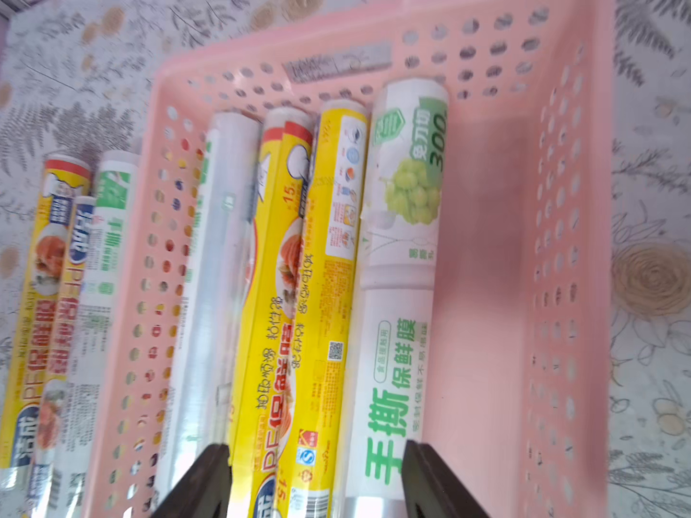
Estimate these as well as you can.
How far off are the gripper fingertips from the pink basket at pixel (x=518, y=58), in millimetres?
211
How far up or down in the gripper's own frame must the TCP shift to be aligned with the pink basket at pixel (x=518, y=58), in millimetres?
111 up
